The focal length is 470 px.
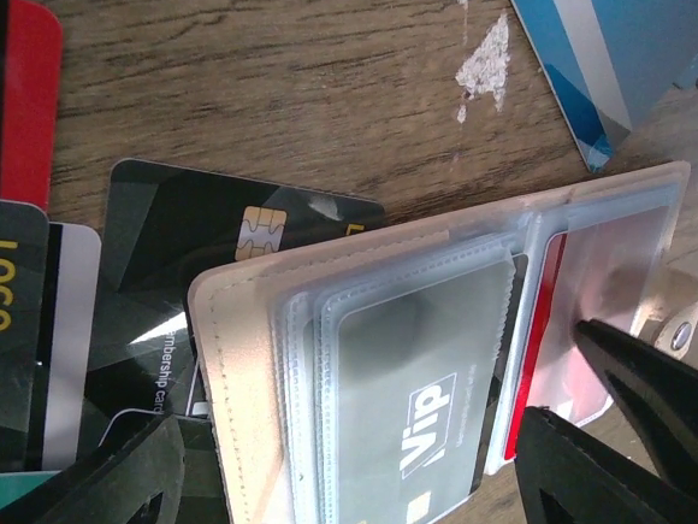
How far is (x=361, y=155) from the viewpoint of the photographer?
0.094 metres

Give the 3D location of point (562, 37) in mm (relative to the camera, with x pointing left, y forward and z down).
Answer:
(-48, 106, -51)

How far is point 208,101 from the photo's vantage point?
76mm

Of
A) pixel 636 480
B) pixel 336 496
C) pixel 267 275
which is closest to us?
pixel 636 480

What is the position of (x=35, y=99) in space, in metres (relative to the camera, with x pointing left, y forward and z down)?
(0.043, 0.064, -0.022)

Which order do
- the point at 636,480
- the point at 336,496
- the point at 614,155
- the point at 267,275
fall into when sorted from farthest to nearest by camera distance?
the point at 614,155 → the point at 336,496 → the point at 267,275 → the point at 636,480

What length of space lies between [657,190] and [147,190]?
143 mm

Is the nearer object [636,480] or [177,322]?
[636,480]

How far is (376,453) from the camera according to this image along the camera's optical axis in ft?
0.365

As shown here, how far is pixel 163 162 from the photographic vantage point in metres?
0.077

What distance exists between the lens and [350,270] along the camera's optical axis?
9.3cm

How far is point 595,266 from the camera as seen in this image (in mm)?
139

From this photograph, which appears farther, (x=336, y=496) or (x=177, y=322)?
(x=336, y=496)

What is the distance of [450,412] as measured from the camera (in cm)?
12.2

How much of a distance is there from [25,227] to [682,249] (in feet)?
0.681

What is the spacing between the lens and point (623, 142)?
0.134 m

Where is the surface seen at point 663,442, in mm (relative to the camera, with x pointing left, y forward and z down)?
(-88, 131, 51)

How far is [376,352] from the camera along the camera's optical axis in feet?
0.319

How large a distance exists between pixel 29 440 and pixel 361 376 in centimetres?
6.2

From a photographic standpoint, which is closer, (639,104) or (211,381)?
(211,381)

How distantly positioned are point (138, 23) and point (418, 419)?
0.099 metres

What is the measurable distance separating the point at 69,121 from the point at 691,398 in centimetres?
13.7

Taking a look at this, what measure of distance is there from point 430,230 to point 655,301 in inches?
4.39
